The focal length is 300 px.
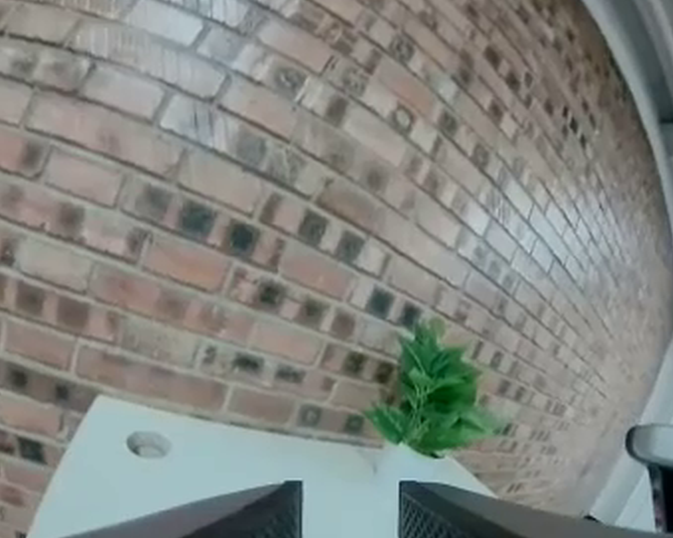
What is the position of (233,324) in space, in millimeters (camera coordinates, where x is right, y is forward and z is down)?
(-156, 433, 79)

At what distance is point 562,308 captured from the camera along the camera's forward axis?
2.648 feet

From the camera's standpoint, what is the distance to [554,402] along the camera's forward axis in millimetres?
890

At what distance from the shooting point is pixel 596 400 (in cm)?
110.8

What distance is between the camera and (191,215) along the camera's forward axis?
0.401 m

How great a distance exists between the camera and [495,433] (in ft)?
2.455

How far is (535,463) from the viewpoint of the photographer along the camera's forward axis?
0.917m

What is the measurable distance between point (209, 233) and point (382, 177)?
28.9 centimetres

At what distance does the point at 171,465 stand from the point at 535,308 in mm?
895

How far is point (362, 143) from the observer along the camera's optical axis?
491mm

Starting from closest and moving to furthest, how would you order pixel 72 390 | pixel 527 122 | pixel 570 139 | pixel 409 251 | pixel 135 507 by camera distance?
pixel 135 507 < pixel 72 390 < pixel 409 251 < pixel 527 122 < pixel 570 139

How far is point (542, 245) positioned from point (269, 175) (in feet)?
2.304

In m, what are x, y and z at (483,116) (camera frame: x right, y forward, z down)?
(0.300, 0.590, -0.334)

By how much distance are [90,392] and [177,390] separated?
136 mm

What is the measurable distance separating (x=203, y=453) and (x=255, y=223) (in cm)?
33.5

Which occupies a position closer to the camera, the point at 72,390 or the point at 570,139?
the point at 72,390

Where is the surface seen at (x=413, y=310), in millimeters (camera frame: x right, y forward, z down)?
(150, 565, 77)

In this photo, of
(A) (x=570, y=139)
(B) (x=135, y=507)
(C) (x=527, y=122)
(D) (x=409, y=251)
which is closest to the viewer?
(B) (x=135, y=507)

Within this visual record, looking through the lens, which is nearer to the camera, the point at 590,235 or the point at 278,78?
the point at 278,78

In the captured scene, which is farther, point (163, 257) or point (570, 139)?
point (570, 139)

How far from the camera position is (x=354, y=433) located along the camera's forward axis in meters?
0.539

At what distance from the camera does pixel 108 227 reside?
35.7 cm

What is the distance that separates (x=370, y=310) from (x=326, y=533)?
360 millimetres
